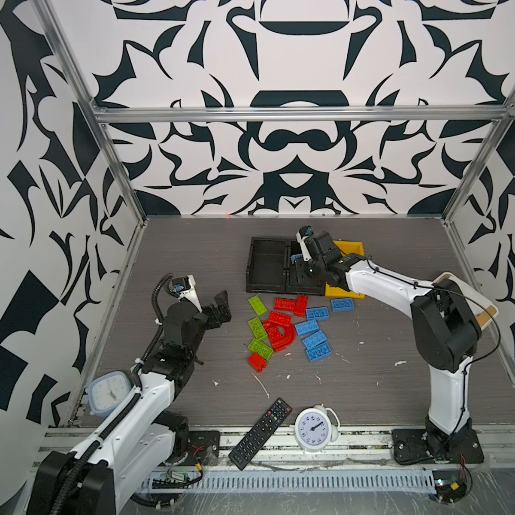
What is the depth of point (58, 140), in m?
0.833
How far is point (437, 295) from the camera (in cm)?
57.1
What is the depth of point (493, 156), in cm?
104.4
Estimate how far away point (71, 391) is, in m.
0.870
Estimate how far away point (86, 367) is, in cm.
92.3
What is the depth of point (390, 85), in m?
0.912
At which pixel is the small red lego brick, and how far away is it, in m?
(257, 362), 0.875 m
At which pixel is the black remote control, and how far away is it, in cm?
(263, 431), 76.6 cm
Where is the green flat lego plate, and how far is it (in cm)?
(255, 302), 99.8 cm
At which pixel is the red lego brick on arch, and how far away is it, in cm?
(276, 316), 93.4 cm
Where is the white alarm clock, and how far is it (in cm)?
(316, 428), 75.7 cm
